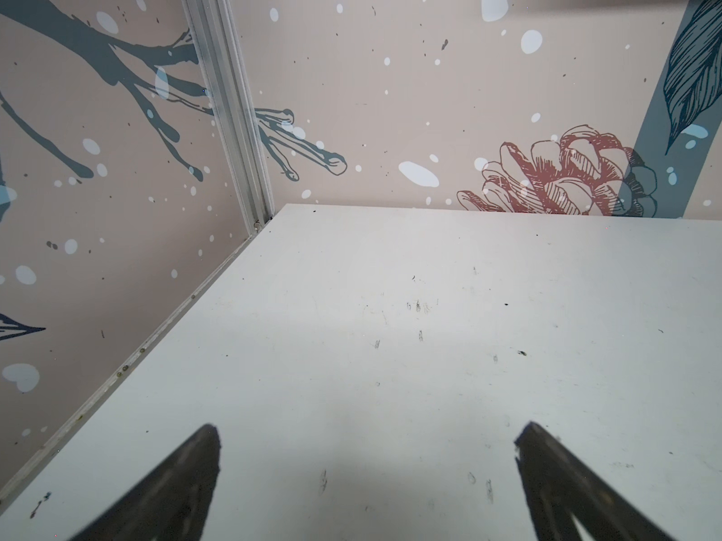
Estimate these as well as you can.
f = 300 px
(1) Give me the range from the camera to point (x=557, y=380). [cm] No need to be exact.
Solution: 23 centimeters
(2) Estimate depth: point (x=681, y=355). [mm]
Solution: 239 millimeters
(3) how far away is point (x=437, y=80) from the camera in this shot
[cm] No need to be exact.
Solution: 40 centimeters
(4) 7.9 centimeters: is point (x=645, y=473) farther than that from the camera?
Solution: Yes
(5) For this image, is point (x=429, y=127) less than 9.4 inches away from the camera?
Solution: No
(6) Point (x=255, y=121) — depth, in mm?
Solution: 468 millimeters
